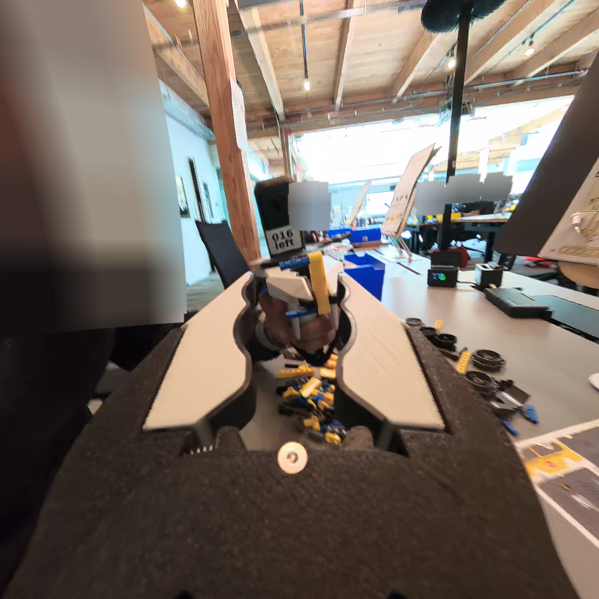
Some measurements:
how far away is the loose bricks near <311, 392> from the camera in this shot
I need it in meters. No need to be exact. 0.31
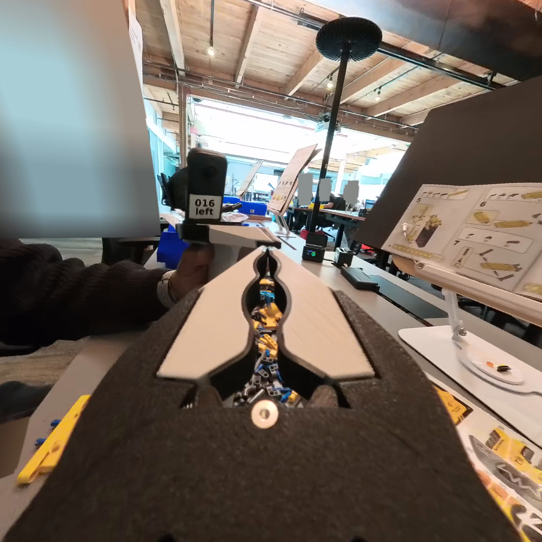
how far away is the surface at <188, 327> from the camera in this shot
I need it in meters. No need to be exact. 0.08
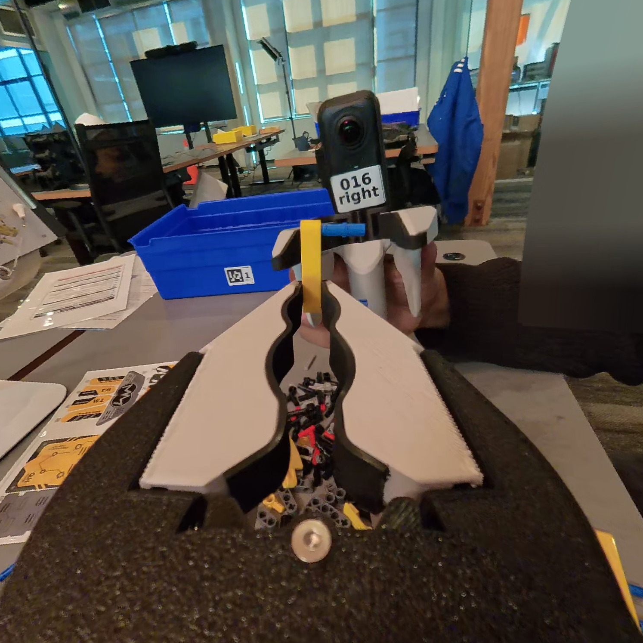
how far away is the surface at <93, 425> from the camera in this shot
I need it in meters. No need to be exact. 0.33
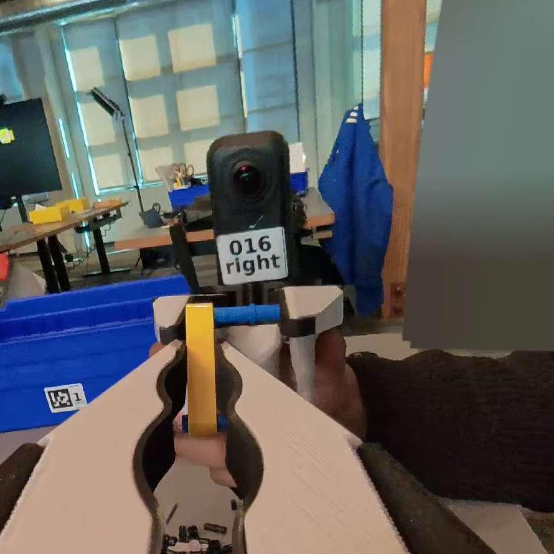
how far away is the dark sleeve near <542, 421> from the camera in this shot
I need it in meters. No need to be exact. 0.35
